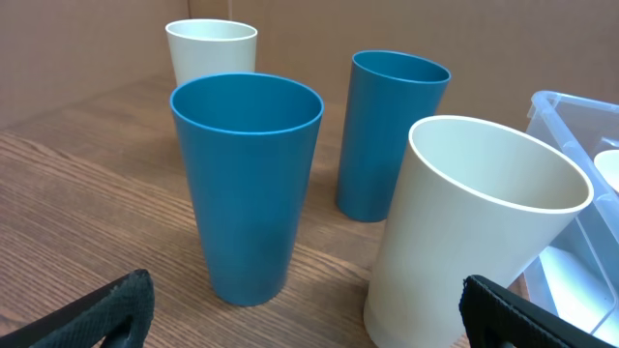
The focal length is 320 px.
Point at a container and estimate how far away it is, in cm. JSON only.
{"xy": [573, 274], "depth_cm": 32.2}
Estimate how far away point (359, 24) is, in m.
0.535
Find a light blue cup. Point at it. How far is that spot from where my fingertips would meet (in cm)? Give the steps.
Where the fingertips would meet: at (307, 286), depth ≈ 9.5 cm
Light blue cup: at (248, 115), depth ≈ 23.8 cm
Ahead = object depth - fingertip depth = 23.8 - 9.5 = 14.3 cm
Right of the fingertips ≈ -4.6 cm
Down from the fingertips ≈ -7.9 cm
Total distance = √(ahead² + right² + down²) = √(14.3² + (-4.6)² + (-7.9)²) = 17.0 cm
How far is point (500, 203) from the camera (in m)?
0.134
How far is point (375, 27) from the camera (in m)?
0.527
